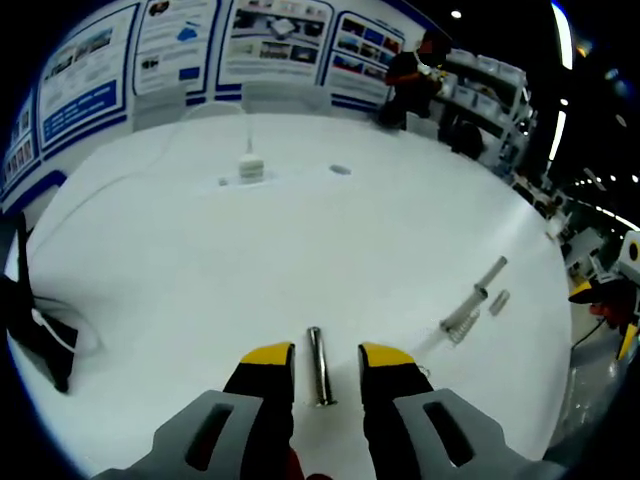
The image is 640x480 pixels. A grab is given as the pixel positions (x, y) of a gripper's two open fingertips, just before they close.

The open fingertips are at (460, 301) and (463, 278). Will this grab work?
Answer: No

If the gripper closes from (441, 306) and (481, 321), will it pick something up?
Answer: Yes

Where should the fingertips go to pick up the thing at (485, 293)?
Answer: [[461, 326], [463, 298]]

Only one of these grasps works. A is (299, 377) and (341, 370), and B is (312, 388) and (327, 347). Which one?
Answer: A

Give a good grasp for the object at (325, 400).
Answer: [[296, 370], [342, 363]]

